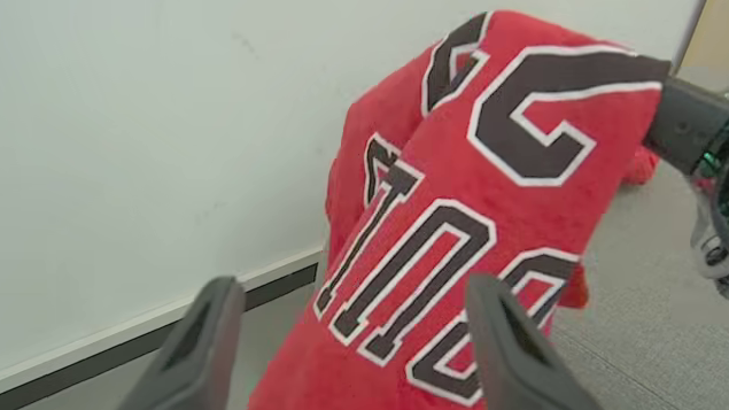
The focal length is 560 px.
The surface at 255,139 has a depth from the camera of 78.8 cm.
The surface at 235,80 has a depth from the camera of 72.8 cm.
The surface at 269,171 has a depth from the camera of 83.2 cm.
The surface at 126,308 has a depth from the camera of 75.8 cm.
